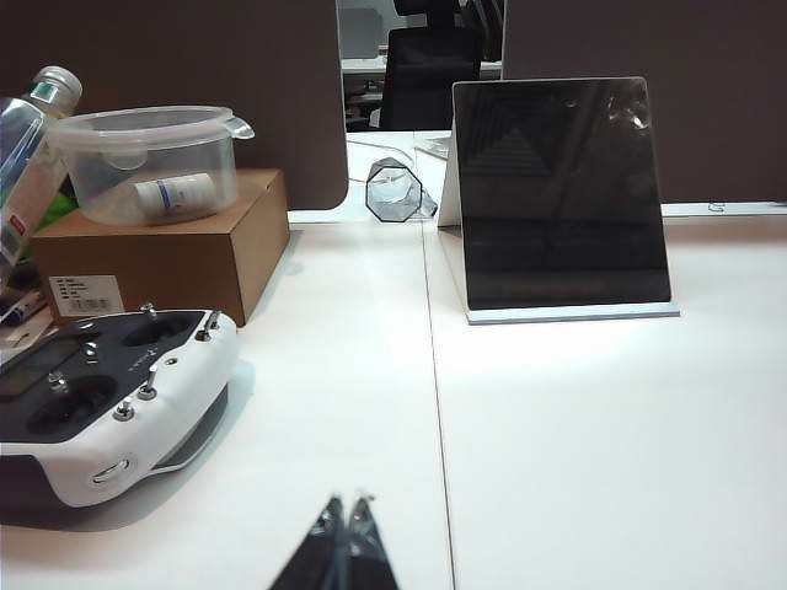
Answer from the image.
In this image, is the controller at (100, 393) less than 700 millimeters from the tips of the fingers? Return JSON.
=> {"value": true}
